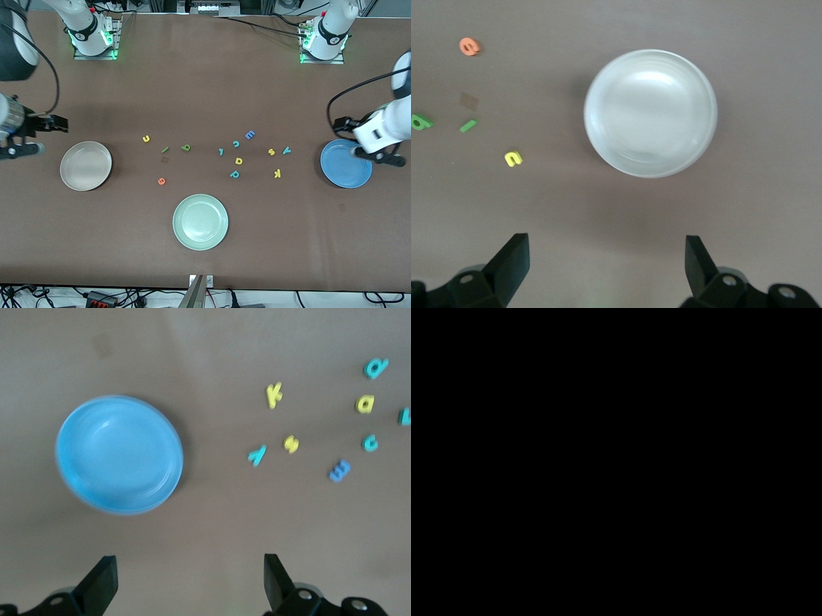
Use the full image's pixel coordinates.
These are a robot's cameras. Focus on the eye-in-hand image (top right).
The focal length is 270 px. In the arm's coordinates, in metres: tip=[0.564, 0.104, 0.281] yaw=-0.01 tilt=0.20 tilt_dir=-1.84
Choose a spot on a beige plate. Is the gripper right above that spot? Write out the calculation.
Beige plate: at (650, 112)
Where the gripper would land: (627, 127)
Error right in the picture ≈ 0.038 m
Error up in the picture ≈ 0.026 m
Picture right, in the arm's axes = (cos(yaw), sin(yaw)) = (cos(-0.01), sin(-0.01)) = (1.000, -0.010)
Picture up, in the arm's axes = (-sin(yaw), cos(yaw)) = (0.010, 1.000)
Move = error right × picture right + error up × picture up = 0.038 × (1.000, -0.010) + 0.026 × (0.010, 1.000) = (0.038, 0.026) m
Target = tip + move = (0.564, 0.104) + (0.038, 0.026) = (0.602, 0.130) m
Distance to move = √(0.038² + 0.026²) = 0.046 m
Lined up (within 0.02 m)? 0.046 ≥ 0.02, so no
